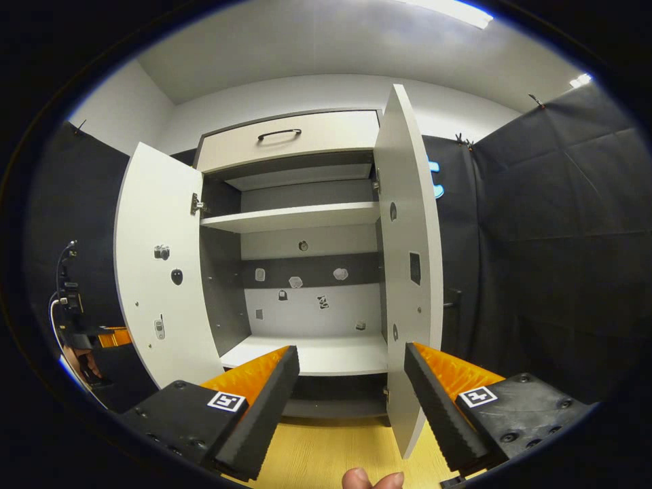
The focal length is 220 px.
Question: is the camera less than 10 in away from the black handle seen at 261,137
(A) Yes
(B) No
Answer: B

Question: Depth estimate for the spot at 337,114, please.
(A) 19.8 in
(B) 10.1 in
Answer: A

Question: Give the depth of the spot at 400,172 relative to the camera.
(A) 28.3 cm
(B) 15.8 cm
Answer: A

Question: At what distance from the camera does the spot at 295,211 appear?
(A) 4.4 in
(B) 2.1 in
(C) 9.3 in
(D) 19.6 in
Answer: D

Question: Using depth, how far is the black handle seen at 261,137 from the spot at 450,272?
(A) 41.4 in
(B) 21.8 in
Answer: A

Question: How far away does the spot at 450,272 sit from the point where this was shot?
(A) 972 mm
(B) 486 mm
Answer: A

